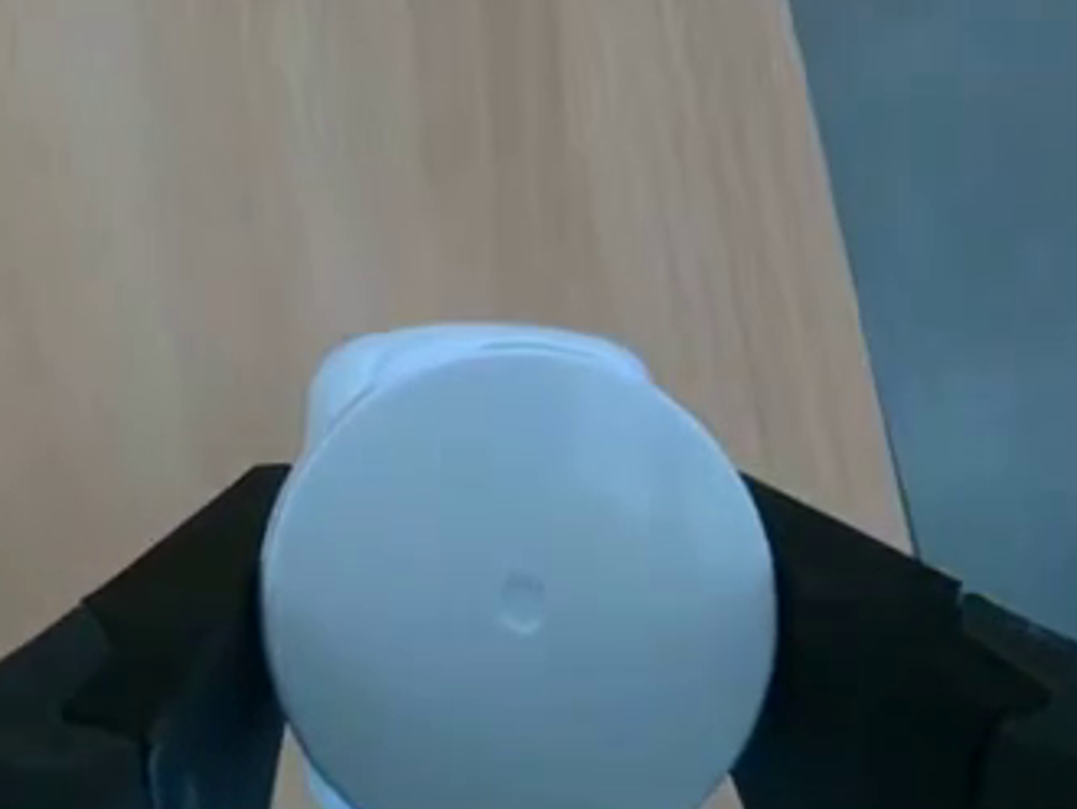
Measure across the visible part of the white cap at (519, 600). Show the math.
Actual size ≈ 3.8 cm
Endpoints: (265, 600), (771, 600)
Apparent size = 771 - 265 = 506 px
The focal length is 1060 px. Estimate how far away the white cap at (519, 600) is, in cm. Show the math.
Distance = focal length · actual size / apparent size = 1060 · 3.8 / 506 = 8.0 cm
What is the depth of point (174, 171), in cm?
19.4
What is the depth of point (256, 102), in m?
0.198
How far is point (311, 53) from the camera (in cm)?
20.0
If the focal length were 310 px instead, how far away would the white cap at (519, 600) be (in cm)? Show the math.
Distance = focal length · actual size / apparent size = 310 · 3.8 / 506 = 2.3 cm
